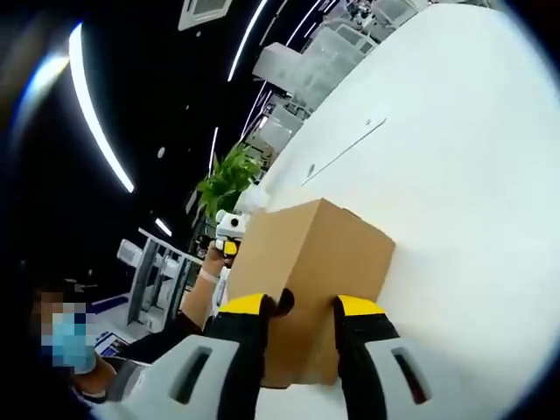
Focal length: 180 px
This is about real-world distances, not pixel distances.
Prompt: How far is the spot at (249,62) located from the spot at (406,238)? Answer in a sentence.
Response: It comes to 502.9cm.

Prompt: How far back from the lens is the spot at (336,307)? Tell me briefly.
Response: 10.6cm from the camera.

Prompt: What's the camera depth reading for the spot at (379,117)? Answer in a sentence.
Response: The camera is 26.3cm from the spot at (379,117).

